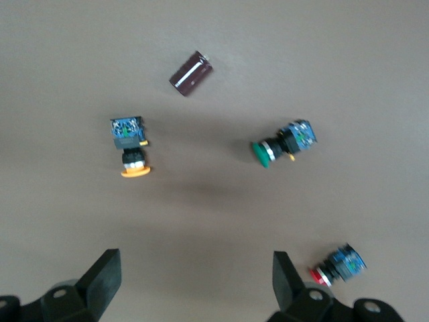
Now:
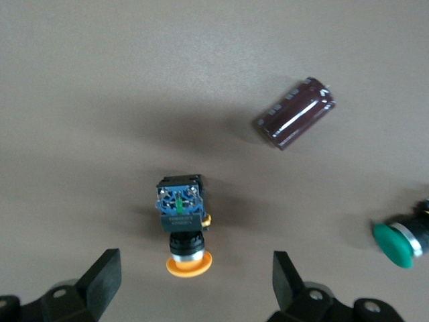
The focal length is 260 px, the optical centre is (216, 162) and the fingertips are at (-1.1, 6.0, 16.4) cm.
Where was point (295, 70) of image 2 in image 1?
[192, 47]
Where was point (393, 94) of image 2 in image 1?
[250, 60]
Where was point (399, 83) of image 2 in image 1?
[252, 54]
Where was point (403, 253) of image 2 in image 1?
[264, 157]
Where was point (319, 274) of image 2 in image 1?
[223, 181]
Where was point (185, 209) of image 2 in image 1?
[128, 134]
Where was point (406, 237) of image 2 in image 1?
[266, 148]
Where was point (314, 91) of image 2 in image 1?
[197, 58]
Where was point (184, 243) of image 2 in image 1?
[129, 155]
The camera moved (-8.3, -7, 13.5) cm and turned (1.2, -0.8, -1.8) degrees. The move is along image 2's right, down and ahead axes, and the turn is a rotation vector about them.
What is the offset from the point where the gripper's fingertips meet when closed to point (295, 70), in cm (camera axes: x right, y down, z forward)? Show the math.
In image 1: (192, 47)
Lens distortion: small
Corrected for the turn = (192, 47) rotated by (-1.2, 0.8, 1.8) degrees = (199, 53)
Parallax in x = 199 − 295 = -96 px
Pixels from centre = 199 − 216 = -17 px
Depth = (focal length × move right − pixels from centre × move ahead) ÷ parallax = (260 × (-8.3) − (-17) × 13.5) ÷ (-96) = (-2158 − (-229.5)) ÷ (-96) = -1928.5 ÷ (-96) = 20.1 cm
Right of the camera = (x − centre x) × depth ÷ focal length = (295 − 216) × 20.1 ÷ 260 = 6.1 cm
Down from the camera = (y − centre y) × depth ÷ focal length = (70 − 162) × 20.1 ÷ 260 = -7.1 cm
From the fingertips = (right, down, depth) − fingertips = (6.1, -7.1, 20.1) − (-1.1, 6.0, 16.4) = (7.2, -13.1, 3.7) cm
Between the fingers? no
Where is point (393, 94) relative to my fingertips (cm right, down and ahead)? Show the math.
In image 1: (250, 60)
Lens distortion: small
Corrected for the turn = (250, 60) rotated by (-1.2, 0.8, 1.8) degrees = (257, 67)
Parallax in x = 257 − 393 = -136 px
Pixels from centre = 257 − 216 = 41 px
Depth = (focal length × move right − pixels from centre × move ahead) ÷ parallax = (260 × (-8.3) − 41 × 13.5) ÷ (-136) = (-2158 − 553.5) ÷ (-136) = -2711.5 ÷ (-136) = 19.9 cm
Right of the camera ≈ 13.8 cm
Down from the camera ≈ -5.3 cm
From the fingertips = (right, down, depth) − fingertips = (13.8, -5.3, 19.9) − (-1.1, 6.0, 16.4) = (14.9, -11.3, 3.5) cm
Between the fingers? no
